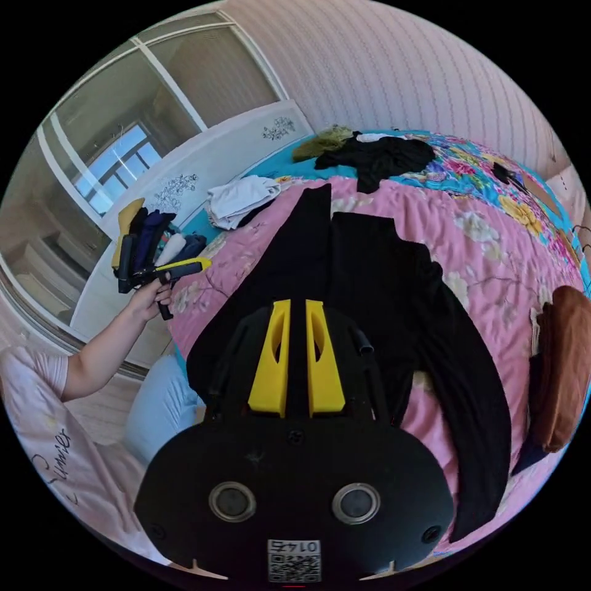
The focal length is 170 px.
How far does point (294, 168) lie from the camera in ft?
3.078

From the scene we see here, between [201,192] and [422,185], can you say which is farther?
[201,192]

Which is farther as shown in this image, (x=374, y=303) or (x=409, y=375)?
(x=374, y=303)

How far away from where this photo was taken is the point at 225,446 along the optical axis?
4.0cm

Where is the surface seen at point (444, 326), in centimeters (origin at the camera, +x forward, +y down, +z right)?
(22.6, 4.3, 25.3)

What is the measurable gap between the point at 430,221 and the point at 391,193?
0.187 m

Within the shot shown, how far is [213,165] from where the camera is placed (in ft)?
3.323

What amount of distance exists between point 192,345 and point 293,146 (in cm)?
182.9

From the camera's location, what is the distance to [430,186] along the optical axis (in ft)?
1.443

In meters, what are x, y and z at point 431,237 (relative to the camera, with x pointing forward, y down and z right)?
(0.339, -0.159, 0.348)

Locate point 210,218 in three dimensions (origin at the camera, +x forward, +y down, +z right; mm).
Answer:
(814, -449, -458)

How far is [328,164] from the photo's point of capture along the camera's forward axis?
76.0 centimetres

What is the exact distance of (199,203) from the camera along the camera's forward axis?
107.7cm

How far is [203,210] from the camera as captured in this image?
1091mm

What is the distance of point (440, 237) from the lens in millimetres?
327

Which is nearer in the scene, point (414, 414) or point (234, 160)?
point (414, 414)

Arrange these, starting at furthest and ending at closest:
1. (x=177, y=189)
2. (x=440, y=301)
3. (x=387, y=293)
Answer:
(x=177, y=189), (x=387, y=293), (x=440, y=301)

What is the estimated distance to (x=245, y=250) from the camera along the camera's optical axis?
23.44 inches

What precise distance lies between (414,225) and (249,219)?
2.147 feet

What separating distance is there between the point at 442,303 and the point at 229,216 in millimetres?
750

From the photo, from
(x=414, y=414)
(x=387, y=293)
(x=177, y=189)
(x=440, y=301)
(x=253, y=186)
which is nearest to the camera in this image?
(x=414, y=414)

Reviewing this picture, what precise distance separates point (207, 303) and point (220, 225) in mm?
353

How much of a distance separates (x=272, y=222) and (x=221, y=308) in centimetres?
37.9
